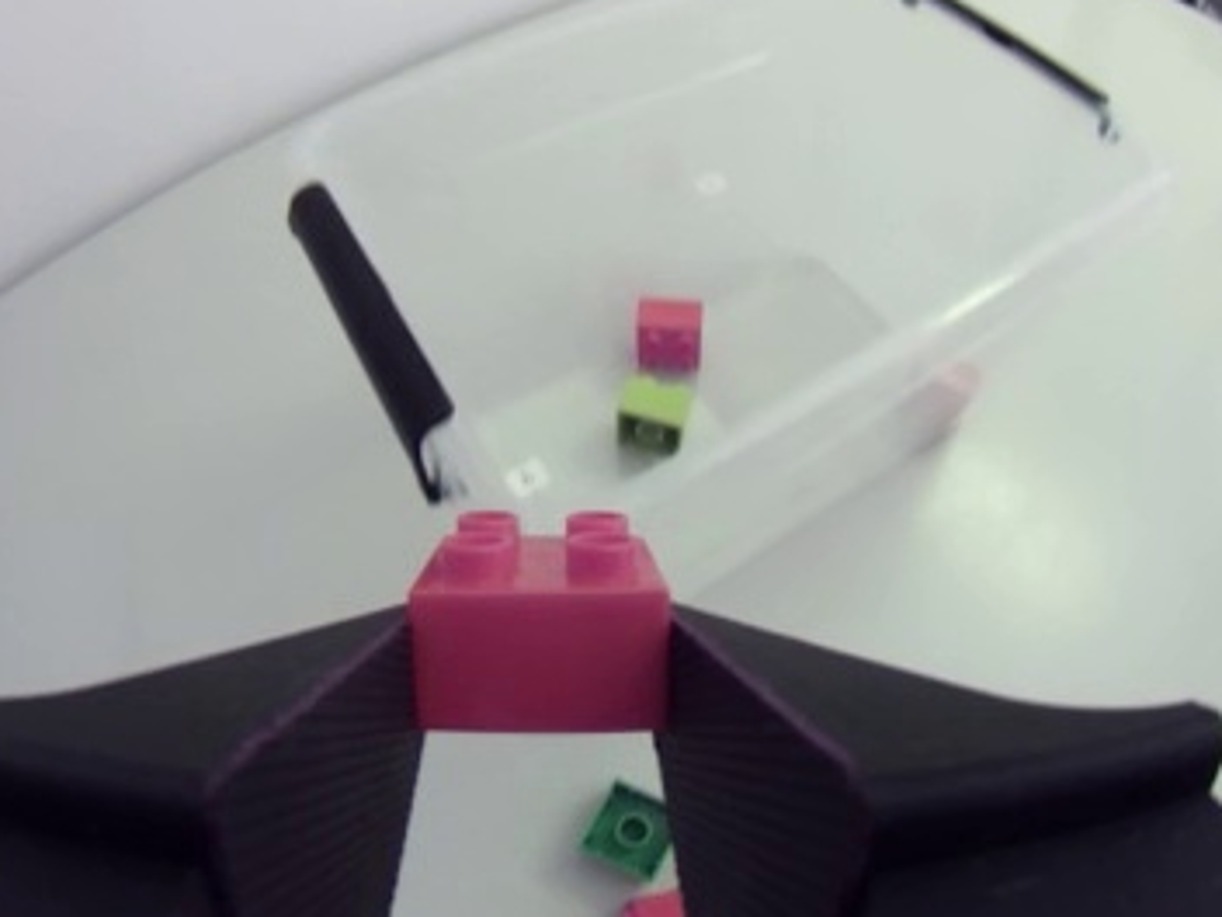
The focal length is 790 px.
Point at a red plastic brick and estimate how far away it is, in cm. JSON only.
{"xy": [536, 609], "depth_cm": 9.3}
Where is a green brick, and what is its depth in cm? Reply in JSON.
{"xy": [626, 835], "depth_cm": 26.5}
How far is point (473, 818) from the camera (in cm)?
28.6
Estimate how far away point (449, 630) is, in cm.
9.3
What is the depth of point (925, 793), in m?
0.038
